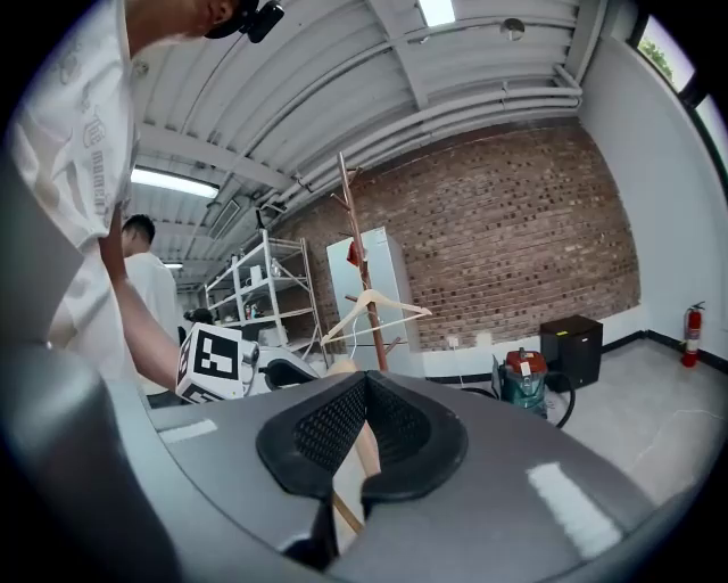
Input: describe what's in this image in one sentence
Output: A wrist or gripper camera view with black gripper fingers in front, a wooden coat stand and hanger beyond them, people in white shirts on the left, and a brick wall with a metal shelf, a vacuum-like machine and a fire extinguisher in the room.
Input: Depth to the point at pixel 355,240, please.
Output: 0.66 meters.
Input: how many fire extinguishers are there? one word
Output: One
